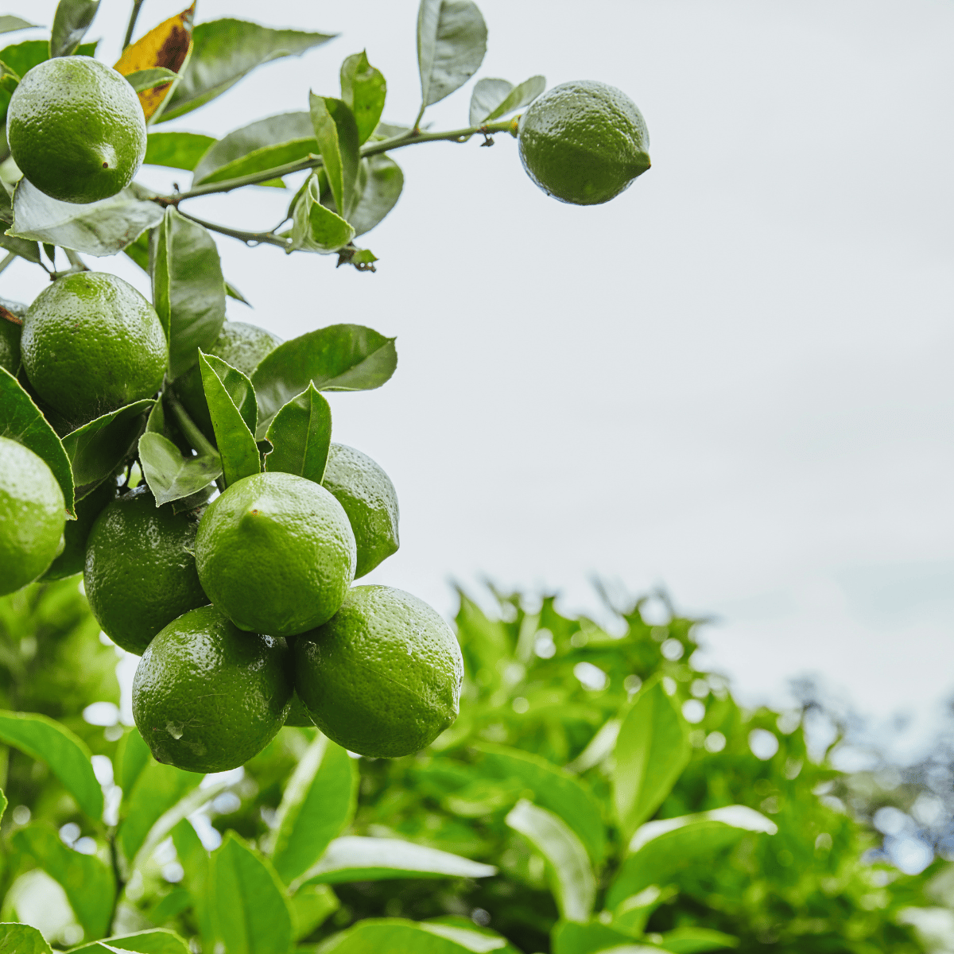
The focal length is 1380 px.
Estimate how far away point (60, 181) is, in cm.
46.1
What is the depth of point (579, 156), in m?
0.51
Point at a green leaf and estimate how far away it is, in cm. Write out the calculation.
Pixel: (388, 862)
Edge pixels: (318, 862), (495, 869)
Span in pixels = √((495 - 318)² + (869 - 862)²) = 177 px
True span ≈ 8.7 cm
Distance from the camera = focal length × true span / span in pixels = 1380 × 8.7 / 177 = 67.8 cm
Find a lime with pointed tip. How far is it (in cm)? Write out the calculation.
Pixel: (211, 692)
Edge pixels: (149, 749), (270, 636)
Span in pixels = √((270 - 149)² + (749 - 636)²) = 166 px
True span ≈ 5.3 cm
Distance from the camera = focal length × true span / span in pixels = 1380 × 5.3 / 166 = 44.1 cm
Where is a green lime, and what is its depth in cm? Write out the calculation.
Pixel: (380, 673)
Edge pixels: (338, 610), (429, 742)
Span in pixels = √((429 - 338)² + (742 - 610)²) = 160 px
True span ≈ 5.3 cm
Distance from the camera = focal length × true span / span in pixels = 1380 × 5.3 / 160 = 45.7 cm
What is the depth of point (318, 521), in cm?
43.9
